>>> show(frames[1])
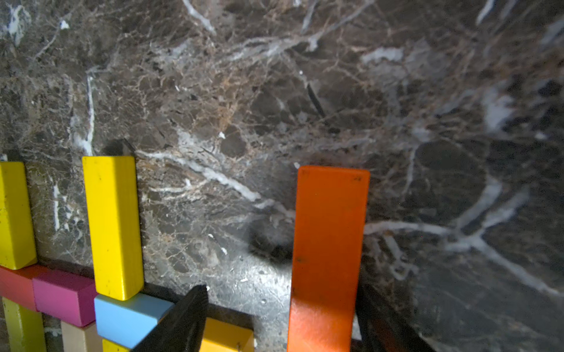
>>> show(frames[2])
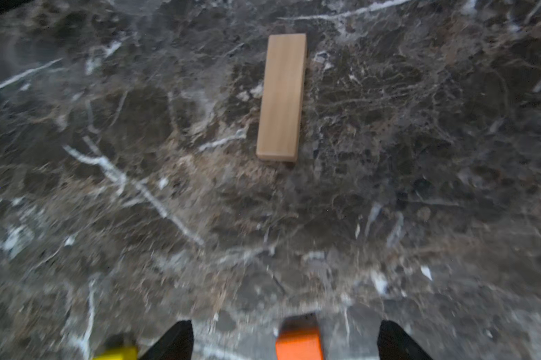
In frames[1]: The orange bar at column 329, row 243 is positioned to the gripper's right.
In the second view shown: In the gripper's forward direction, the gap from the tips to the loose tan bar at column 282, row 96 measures 5 inches.
